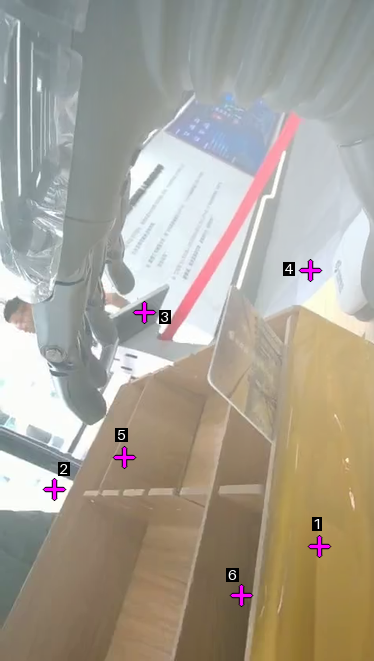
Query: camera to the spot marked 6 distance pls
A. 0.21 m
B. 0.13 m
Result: B
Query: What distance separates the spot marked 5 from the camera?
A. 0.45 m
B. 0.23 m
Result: B
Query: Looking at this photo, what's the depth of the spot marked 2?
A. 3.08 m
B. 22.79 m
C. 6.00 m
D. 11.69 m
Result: A
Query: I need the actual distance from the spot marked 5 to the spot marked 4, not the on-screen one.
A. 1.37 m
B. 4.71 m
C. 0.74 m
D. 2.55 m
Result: D
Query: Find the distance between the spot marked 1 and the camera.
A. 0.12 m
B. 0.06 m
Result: A
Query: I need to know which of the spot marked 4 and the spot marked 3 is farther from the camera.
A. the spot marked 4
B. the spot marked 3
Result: A
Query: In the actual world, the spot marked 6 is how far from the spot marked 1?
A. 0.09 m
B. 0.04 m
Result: B
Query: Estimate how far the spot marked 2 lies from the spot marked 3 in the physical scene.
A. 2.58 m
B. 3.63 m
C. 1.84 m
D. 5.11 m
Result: A
